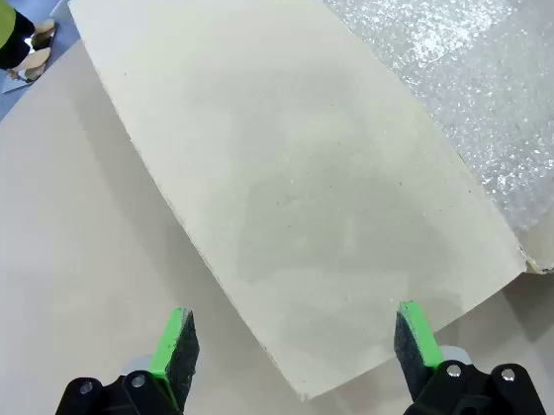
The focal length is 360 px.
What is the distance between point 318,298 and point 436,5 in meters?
0.241

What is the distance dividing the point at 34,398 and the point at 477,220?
0.392 metres

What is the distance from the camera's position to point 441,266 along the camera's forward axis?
13.8 centimetres

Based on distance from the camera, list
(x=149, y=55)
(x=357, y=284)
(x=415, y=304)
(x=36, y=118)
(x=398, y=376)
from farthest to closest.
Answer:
(x=36, y=118)
(x=398, y=376)
(x=149, y=55)
(x=357, y=284)
(x=415, y=304)

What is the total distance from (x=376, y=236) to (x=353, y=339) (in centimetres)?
4.8

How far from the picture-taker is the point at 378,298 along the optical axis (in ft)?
0.485

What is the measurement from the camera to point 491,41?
0.733 ft

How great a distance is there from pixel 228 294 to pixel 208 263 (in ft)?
0.060

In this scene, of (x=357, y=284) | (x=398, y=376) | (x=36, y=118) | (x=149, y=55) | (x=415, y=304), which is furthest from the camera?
(x=36, y=118)

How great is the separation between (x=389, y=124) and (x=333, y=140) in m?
0.025

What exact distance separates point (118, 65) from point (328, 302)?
7.23 inches

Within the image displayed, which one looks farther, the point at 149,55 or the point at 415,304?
the point at 149,55

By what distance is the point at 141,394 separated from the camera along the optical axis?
0.086 metres

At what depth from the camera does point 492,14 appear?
226mm

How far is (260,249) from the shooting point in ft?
0.540

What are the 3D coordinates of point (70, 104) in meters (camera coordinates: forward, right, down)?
(0.288, -0.193, -0.097)

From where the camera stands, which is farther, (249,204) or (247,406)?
(247,406)

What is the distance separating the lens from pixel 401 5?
0.237 m

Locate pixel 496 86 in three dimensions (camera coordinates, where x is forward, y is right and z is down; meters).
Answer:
(0.219, 0.160, -0.090)

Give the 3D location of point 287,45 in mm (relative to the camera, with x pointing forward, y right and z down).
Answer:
(160, 4, -77)

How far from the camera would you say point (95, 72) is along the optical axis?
0.288 metres

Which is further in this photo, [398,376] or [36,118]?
[36,118]

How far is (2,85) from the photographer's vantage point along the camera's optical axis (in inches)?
51.59
